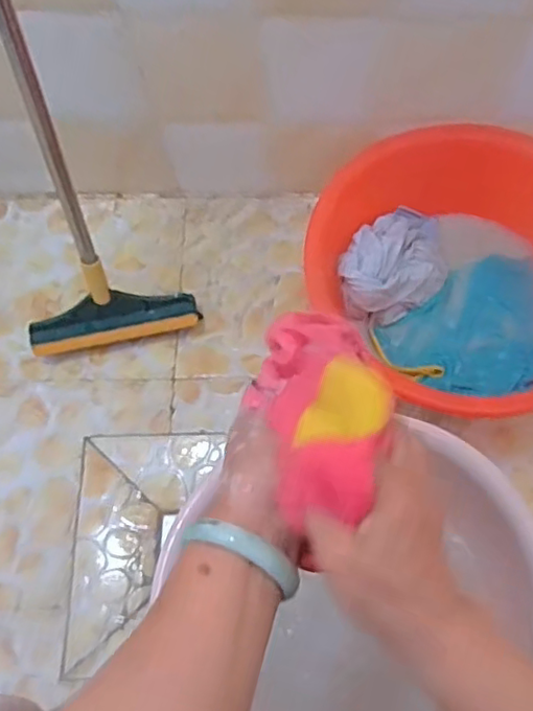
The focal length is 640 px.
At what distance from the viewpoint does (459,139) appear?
2.762 ft

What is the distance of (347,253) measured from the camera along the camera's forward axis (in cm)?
84.5

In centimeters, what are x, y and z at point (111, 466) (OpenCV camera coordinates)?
(-19.9, 14.7, 85.0)

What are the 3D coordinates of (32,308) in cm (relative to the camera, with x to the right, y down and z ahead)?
(-32.1, -6.0, 95.9)

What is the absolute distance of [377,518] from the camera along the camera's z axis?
32.9 centimetres

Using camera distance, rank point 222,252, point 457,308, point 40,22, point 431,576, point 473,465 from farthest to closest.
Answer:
point 222,252, point 457,308, point 40,22, point 473,465, point 431,576

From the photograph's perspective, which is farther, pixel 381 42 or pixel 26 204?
pixel 26 204

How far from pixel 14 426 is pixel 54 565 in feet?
0.649

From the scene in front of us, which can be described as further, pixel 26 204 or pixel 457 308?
pixel 26 204

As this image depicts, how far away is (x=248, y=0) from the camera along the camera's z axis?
763 mm

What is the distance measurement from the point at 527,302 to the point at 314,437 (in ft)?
2.080

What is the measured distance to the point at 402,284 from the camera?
0.842 m

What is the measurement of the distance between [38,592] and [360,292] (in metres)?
0.542

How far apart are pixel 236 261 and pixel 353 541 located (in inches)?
26.85

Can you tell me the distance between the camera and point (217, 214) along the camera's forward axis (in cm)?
100.7

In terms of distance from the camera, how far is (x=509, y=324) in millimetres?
840

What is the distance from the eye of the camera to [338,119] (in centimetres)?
89.4

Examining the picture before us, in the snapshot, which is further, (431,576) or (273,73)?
(273,73)

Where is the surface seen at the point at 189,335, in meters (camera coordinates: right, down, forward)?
(-0.103, -0.025, 0.917)

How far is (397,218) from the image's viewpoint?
0.893 metres

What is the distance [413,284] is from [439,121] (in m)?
0.213

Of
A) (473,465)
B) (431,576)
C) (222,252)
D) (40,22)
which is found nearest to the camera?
(431,576)

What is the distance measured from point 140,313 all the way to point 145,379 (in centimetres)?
8.8
